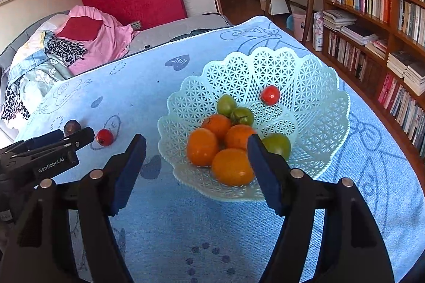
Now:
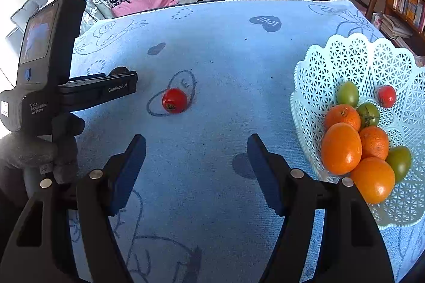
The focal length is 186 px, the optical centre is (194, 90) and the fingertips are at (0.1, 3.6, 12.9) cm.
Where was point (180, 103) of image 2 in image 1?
[108, 138]
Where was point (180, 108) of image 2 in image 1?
[109, 142]
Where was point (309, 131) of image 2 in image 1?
[184, 139]
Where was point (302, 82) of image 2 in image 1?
[178, 106]
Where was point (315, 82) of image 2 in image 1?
[194, 103]
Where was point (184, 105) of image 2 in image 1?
[111, 139]
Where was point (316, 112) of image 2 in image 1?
[196, 126]
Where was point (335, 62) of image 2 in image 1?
[215, 83]
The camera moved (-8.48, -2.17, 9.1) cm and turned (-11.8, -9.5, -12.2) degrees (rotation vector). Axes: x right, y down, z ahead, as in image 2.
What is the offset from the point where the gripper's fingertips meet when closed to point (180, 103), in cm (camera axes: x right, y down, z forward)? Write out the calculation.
Same point in image 1: (108, 138)
Lens distortion: too large to triangulate
Estimated depth ≈ 20.5 cm
Right of the camera = (x - centre x) × depth / focal length = (180 - 194) × 20.5 / 186 = -1.5 cm
Down from the camera = (y - centre y) × depth / focal length = (103 - 90) × 20.5 / 186 = 1.4 cm
From the fingertips = (right, down, depth) - fingertips = (-1.5, 1.4, 20.5) - (0.1, 3.6, 12.9) = (-1.6, -2.2, 7.6) cm
Between the fingers? no
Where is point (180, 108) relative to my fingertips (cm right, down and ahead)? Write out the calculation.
Same point in image 1: (109, 142)
Lens distortion: too large to triangulate
Estimated depth ≈ 20.8 cm
Right of the camera = (x - centre x) × depth / focal length = (180 - 194) × 20.8 / 186 = -1.6 cm
Down from the camera = (y - centre y) × depth / focal length = (108 - 90) × 20.8 / 186 = 2.0 cm
From the fingertips = (right, down, depth) - fingertips = (-1.6, 2.0, 20.8) - (0.1, 3.6, 12.9) = (-1.7, -1.6, 7.9) cm
Between the fingers? no
